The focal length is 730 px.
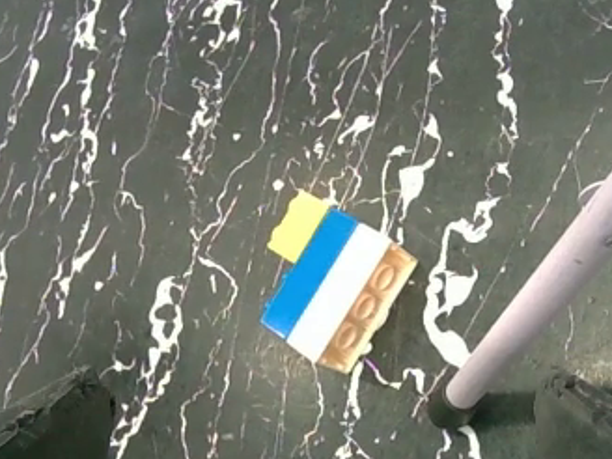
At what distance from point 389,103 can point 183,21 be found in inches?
7.14

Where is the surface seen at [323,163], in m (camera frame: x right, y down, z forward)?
(0.010, -0.035, 0.395)

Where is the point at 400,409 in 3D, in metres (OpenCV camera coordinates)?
(0.043, 0.081, 0.324)

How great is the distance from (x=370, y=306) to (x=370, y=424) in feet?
0.18

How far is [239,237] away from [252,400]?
9.2cm

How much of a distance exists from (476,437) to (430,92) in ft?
0.57

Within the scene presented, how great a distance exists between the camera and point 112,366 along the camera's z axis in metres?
0.42

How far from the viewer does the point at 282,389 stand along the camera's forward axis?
36.0 cm

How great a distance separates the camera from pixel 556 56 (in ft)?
1.13

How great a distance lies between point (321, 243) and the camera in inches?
13.32

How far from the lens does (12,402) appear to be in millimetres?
461

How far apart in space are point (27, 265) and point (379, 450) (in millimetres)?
293

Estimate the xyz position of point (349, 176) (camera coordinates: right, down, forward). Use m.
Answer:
(0.023, -0.027, 0.383)

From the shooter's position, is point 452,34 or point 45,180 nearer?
point 452,34

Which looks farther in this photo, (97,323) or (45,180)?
(45,180)

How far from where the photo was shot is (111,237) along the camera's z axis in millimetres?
464

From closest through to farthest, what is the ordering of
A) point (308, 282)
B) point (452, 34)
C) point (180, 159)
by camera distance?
1. point (308, 282)
2. point (452, 34)
3. point (180, 159)

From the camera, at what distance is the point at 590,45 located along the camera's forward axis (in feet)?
1.11

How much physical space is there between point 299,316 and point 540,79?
0.517 feet

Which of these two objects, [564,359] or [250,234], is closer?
[564,359]

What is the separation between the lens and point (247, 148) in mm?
429

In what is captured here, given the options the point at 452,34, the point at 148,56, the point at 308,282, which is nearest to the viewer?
the point at 308,282

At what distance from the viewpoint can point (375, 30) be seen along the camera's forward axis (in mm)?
408
